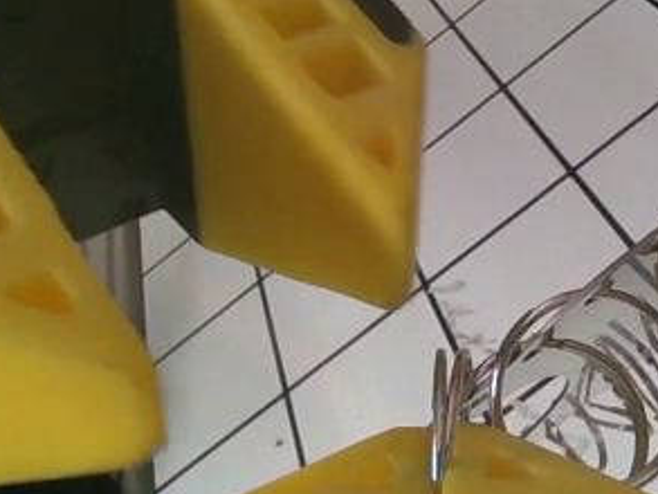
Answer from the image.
which of the spot at (257, 396) and the spot at (654, 131) does the camera see from farther away
Answer: spot at (257, 396)
How far from the camera would you say the spot at (326, 364) is? Measure in mm. Leave out the unit.
Answer: 503
At what distance from the camera does the spot at (243, 162) appear? Measure in mm. Leave out the unit.
Answer: 138
Where along the depth axis is the spot at (97, 351), counting from the camera? Measure in mm. Leave out the unit.
Answer: 90
How far into the scene is the spot at (400, 456), counting from the camera? Measure in mm. Leave out the unit.
Answer: 84
How much distance lies between the spot at (113, 104) and the spot at (654, 131), point to point? Measure in mm. Leave out the unit.
Answer: 347
